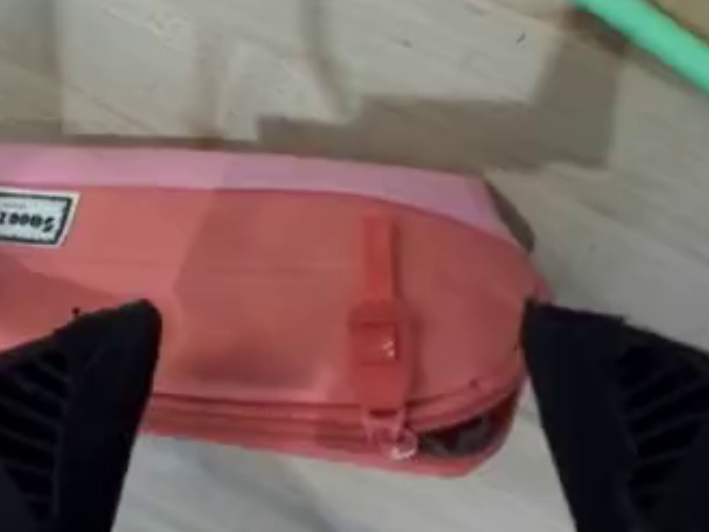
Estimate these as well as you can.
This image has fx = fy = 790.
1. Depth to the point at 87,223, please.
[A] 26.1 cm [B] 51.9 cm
A
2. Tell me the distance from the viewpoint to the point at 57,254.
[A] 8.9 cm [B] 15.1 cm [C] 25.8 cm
C
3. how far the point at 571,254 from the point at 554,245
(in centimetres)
0.6 cm
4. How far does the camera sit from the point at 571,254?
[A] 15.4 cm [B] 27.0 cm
B
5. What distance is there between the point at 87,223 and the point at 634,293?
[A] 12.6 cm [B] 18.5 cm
B
